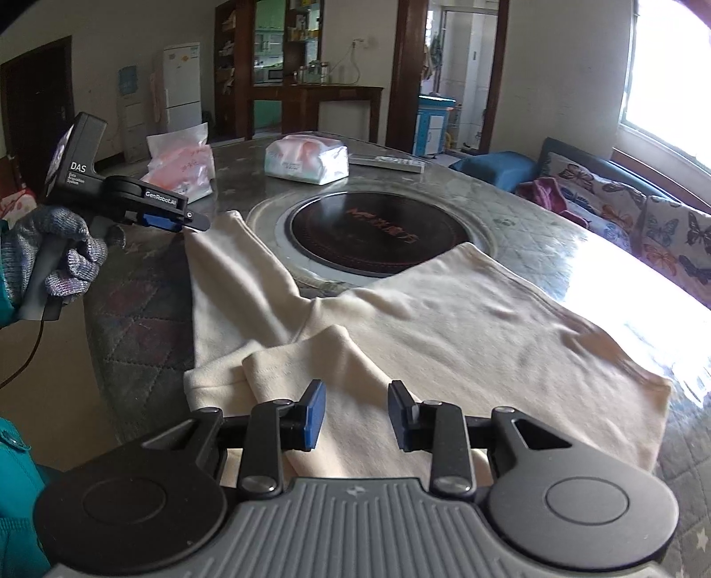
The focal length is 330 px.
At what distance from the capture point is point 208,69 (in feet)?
10.214

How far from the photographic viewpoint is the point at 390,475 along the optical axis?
6.46 inches

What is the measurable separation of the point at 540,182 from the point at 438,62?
2727mm

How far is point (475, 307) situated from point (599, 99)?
1924 mm

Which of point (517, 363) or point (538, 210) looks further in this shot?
point (538, 210)

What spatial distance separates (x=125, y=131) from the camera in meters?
2.774

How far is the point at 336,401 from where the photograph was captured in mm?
195

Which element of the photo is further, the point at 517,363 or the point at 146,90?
the point at 146,90

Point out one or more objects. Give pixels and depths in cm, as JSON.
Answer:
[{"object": "black inset hob", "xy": [378, 231], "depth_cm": 39.4}, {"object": "cream long-sleeved shirt", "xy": [445, 338], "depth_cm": 24.8}]

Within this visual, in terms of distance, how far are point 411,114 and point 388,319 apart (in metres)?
2.531

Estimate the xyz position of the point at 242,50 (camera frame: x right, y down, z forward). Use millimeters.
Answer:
(-1361, -3076, 2853)

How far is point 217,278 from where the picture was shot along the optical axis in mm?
279

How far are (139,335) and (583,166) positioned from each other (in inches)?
75.36

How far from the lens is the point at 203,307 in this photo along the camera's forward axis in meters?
0.252

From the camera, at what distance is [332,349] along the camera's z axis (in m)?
0.215

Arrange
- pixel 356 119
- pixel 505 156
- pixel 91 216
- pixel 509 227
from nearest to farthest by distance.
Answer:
pixel 91 216
pixel 509 227
pixel 505 156
pixel 356 119

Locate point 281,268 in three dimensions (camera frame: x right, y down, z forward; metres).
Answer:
(-0.068, -0.036, 0.292)

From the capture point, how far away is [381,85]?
2.073 metres
